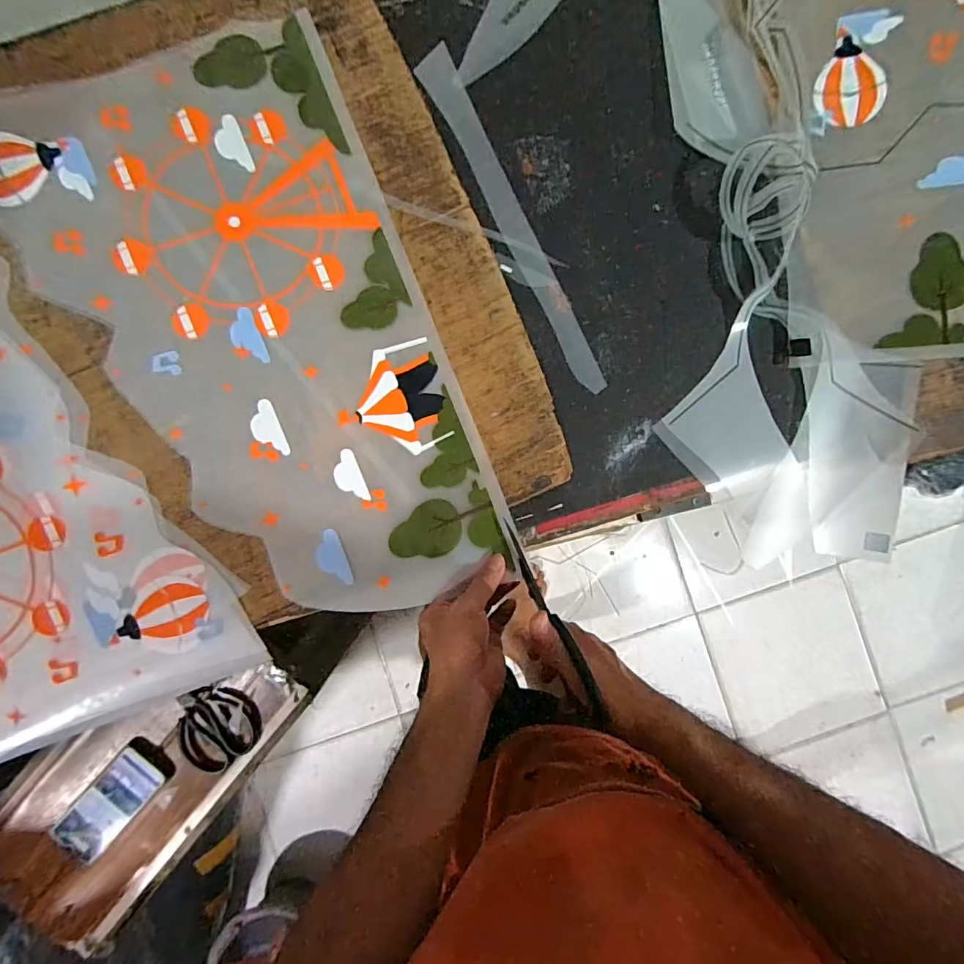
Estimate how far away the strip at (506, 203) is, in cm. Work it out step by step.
Edges: (428, 53), (597, 394)
Actual span ≈ 39.3 cm
Span in the image = √((597 - 428)² + (394 - 53)²) = 381 px
Focal length ≈ 490 px
Depth = focal length · actual span / span in the image = 490 · 39.3 / 381 = 50.5 cm
